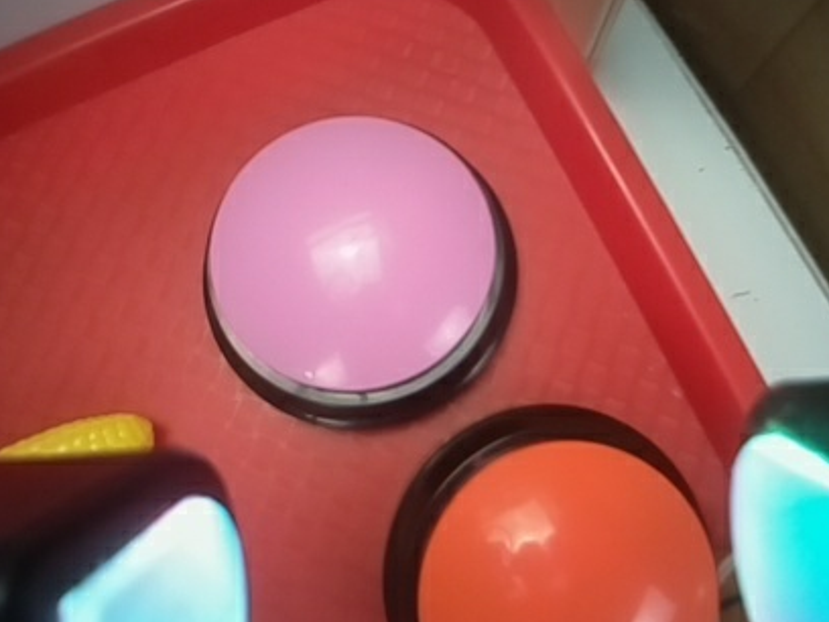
**Is the pink button at x=352, y=259's width bigger than 14cm?
A: Yes
B: No**
B

**Can you estimate how far the orange button at x=563, y=584 is from the red tray at x=61, y=78?
A: 20.1cm
B: 40.9cm**
A

**which is deeper the orange button at x=563, y=584 or the red tray at x=61, y=78
A: the orange button
B: the red tray**
B

